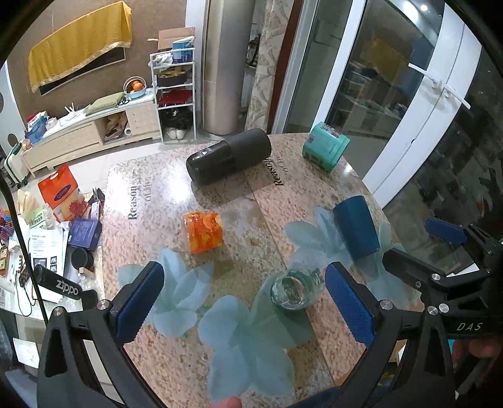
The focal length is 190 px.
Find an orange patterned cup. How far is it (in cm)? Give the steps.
Position in the image: (204, 231)
Opposite edges: (201, 212), (207, 250)
Size in the image = √((207 - 201)² + (250 - 212)²) = 38 px
True size ≈ 5.9 cm
Depth = focal length · true size / size in the image = 190 · 5.9 / 38 = 29.5 cm
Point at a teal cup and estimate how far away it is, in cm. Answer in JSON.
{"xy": [325, 146], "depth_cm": 41.2}
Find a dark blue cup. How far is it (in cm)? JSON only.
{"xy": [357, 228], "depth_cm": 32.0}
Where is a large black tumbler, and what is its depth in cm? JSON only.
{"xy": [228, 155], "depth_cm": 36.6}
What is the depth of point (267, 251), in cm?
33.4
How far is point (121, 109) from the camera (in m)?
1.19
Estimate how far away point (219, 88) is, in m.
1.30
